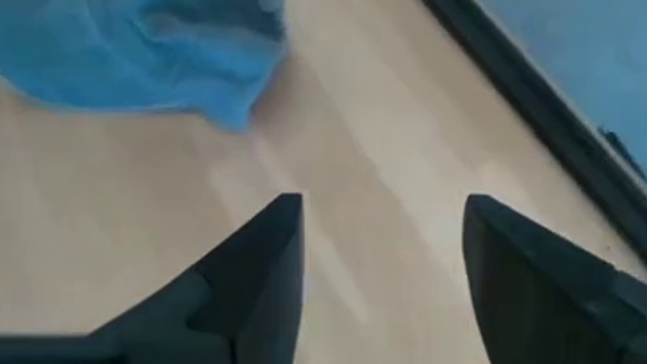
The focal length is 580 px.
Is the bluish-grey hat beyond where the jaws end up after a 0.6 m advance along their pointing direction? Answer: no
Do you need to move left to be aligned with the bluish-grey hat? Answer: yes
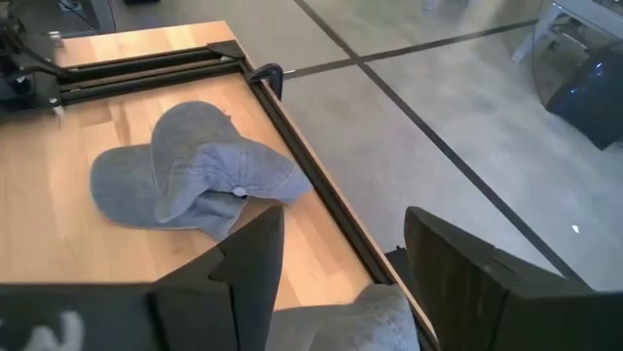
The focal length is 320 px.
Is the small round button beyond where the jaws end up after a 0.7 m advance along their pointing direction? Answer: no
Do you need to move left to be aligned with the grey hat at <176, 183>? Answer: yes
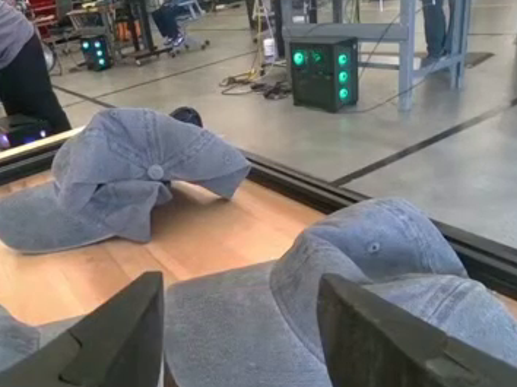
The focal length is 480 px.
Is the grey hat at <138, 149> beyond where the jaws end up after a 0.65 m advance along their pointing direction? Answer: no
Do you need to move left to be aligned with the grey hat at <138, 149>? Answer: yes
